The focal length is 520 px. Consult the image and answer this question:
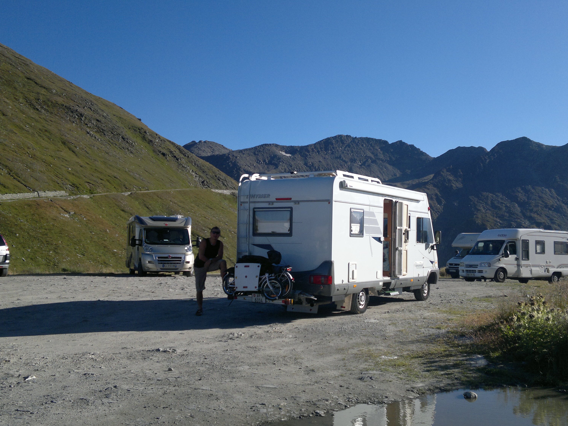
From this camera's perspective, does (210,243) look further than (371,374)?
Yes

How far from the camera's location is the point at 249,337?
930 centimetres

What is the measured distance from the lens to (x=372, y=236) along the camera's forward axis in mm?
12208

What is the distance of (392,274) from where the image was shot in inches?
520

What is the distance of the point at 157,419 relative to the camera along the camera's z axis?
4977 millimetres

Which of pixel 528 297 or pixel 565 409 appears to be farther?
pixel 528 297

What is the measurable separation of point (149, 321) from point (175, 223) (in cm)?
1247

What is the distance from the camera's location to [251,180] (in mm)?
12172

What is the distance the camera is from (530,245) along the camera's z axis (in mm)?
25086

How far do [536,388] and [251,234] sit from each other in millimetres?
6912

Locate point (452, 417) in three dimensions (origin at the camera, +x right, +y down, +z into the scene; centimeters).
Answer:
(174, 211, 525)

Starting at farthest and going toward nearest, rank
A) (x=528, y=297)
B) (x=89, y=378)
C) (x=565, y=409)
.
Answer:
(x=528, y=297), (x=89, y=378), (x=565, y=409)

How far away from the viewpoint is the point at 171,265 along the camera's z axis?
74.9 feet

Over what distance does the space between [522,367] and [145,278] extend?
1745cm

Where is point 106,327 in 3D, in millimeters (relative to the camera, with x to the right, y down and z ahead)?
(-3452, 2231, 10230)

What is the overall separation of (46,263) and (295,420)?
37925mm

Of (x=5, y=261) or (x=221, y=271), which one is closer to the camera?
(x=221, y=271)

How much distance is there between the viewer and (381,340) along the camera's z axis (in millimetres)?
8909

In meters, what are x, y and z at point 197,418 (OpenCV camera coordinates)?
(-0.83, 1.99, 5.02)

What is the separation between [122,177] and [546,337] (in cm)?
7778

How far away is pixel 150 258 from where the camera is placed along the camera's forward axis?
22542mm

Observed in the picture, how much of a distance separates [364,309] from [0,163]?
182 ft

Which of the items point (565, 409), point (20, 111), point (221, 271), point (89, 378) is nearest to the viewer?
point (565, 409)
